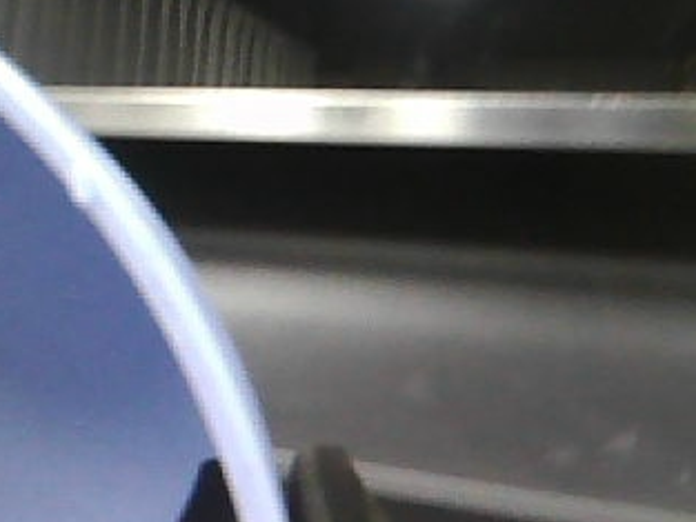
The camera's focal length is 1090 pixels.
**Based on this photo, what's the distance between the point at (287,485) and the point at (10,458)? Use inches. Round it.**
A string stretched from the point at (287,485) to the point at (10,458) would measure 2 in.

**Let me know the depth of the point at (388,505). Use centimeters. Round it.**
The point at (388,505) has a depth from the camera of 33 cm.

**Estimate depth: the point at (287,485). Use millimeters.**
The range from the camera to the point at (287,485) is 105 mm.

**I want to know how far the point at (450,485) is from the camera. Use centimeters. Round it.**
Looking through the camera, the point at (450,485) is about 34 cm away.

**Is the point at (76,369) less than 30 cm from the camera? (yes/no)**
Yes.

